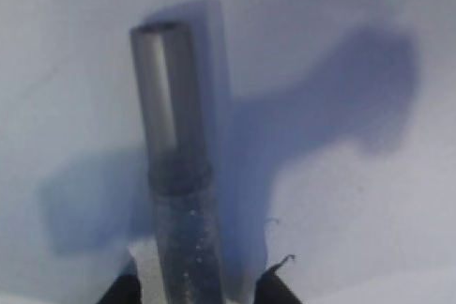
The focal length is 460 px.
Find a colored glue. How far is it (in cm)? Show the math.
Location: (187, 286)
Opposite edges: (155, 229), (215, 221)
Apparent size = √((215 − 155)² + (229 − 221)²) = 61 px
Physical size ≈ 1.4 cm
Depth = focal length × physical size / apparent size = 460 × 1.4 / 61 = 10.6 cm
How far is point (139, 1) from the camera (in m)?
0.086
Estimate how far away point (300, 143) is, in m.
0.106
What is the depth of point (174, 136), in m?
0.091
